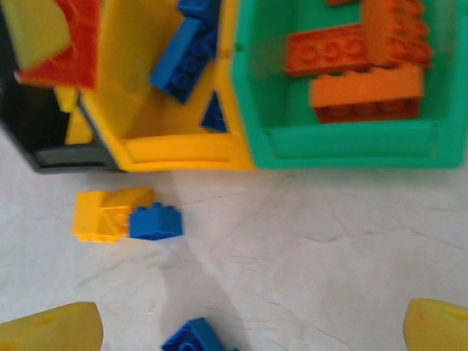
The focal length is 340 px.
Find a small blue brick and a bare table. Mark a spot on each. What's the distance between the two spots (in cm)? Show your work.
Small blue brick: pixel (155, 223), depth: about 25.2 cm
Bare table: pixel (335, 242), depth: about 22.3 cm
Difference in the image plane: about 12.9 cm
Depth difference = 25.2 - 22.3 = 2.9 cm
Total distance = sqrt(difference in the image plane^2 + depth difference^2) = sqrt(12.9^2 + 2.9^2) = 13.2 cm
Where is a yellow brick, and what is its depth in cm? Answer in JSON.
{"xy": [107, 215], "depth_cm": 28.3}
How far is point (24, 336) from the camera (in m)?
0.070
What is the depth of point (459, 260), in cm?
19.1
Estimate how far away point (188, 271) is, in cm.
26.7
